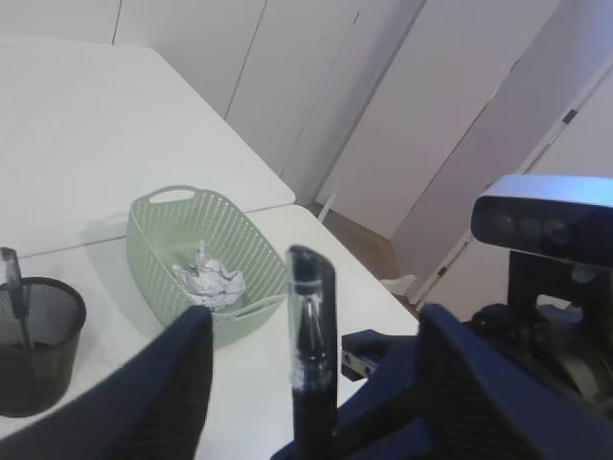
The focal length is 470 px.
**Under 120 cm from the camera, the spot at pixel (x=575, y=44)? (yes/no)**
no

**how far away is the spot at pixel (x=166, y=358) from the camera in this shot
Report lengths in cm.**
Looks like 9.1 cm.

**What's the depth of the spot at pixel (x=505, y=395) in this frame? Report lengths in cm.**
I'd say 7.7 cm.

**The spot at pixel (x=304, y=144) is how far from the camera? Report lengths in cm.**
It's roughly 191.4 cm from the lens.

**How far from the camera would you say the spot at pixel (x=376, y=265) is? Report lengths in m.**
Around 2.067 m.

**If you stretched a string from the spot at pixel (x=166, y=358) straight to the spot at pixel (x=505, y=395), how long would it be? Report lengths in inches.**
That's roughly 2.4 in.

